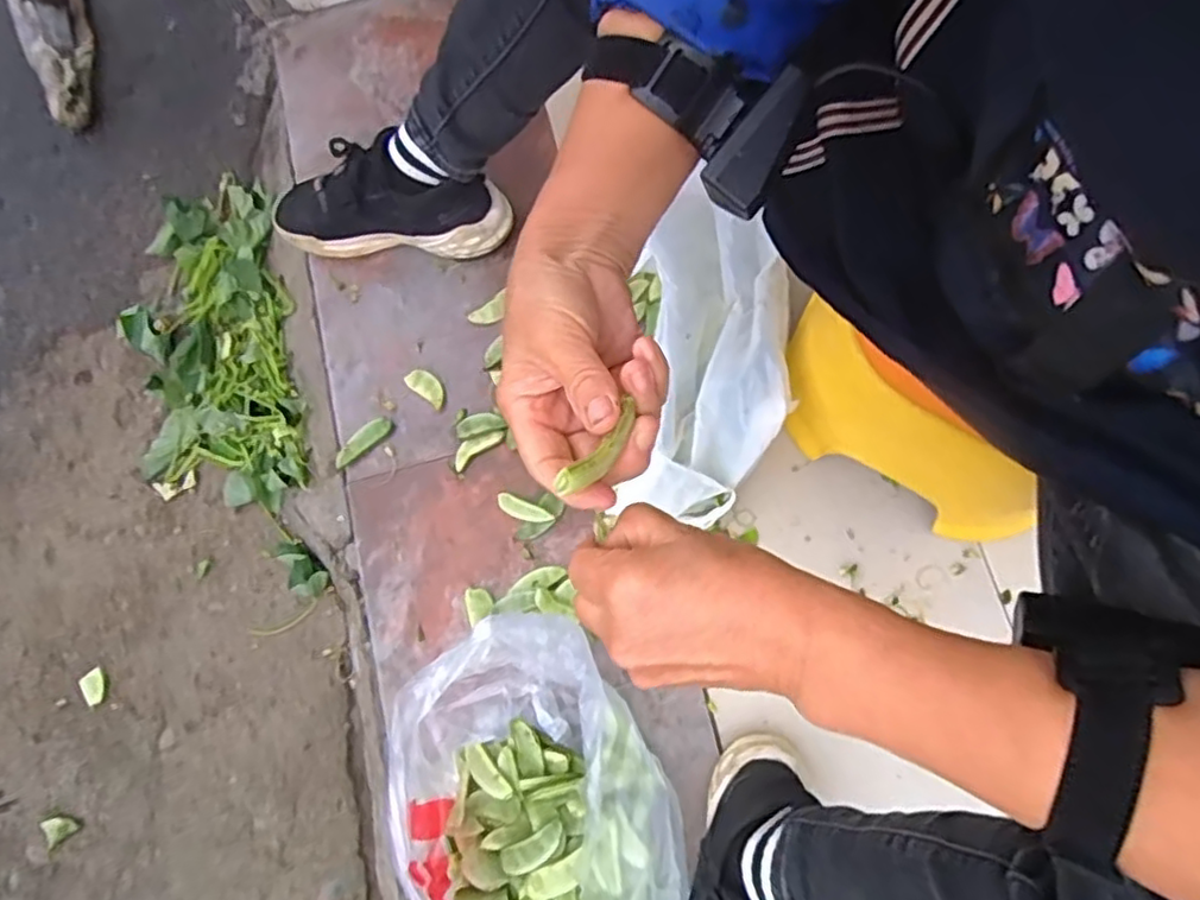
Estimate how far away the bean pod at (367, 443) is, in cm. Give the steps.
Opposite edges: (335, 463), (392, 420)
Physical span ≈ 7.5 cm
Span in the image = sqrt((392 - 335)^2 + (463 - 420)^2) = 71 px
Focal length ≈ 740 px
Distance = focal length * physical span / span in the image = 740 * 7.5 / 71 = 78.2 cm
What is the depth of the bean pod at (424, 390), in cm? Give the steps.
Opposite edges: (406, 374), (444, 405)
Physical span ≈ 5.2 cm
Span in the image = sqrt((444 - 406)^2 + (405 - 374)^2) = 49 px
Distance = focal length * physical span / span in the image = 740 * 5.2 / 49 = 78.5 cm
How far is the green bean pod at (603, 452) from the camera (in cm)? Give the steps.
Opposite edges: (636, 408), (558, 497)
Physical span ≈ 5.1 cm
Span in the image = sqrt((636 - 558)^2 + (497 - 408)^2) = 118 px
Distance = focal length * physical span / span in the image = 740 * 5.1 / 118 = 32.0 cm
